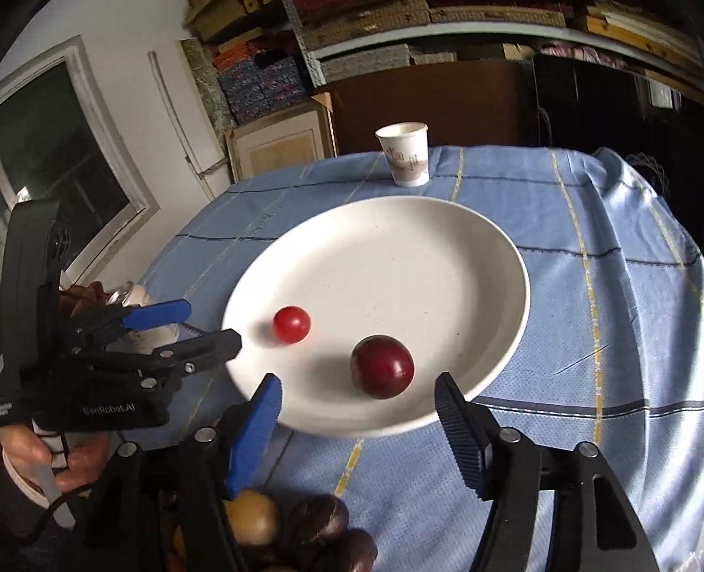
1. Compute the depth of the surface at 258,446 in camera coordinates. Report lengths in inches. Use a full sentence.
The distance from the camera to the surface at 258,446 is 3.2 inches.
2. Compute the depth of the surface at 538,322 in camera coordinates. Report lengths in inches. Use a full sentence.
The distance from the camera to the surface at 538,322 is 7.5 inches.
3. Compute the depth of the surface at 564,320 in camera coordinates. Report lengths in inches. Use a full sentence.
The distance from the camera to the surface at 564,320 is 7.2 inches.
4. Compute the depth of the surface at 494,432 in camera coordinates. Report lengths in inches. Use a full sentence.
The distance from the camera to the surface at 494,432 is 2.8 inches.
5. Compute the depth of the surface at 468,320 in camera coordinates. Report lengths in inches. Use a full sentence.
The distance from the camera to the surface at 468,320 is 8.1 inches.
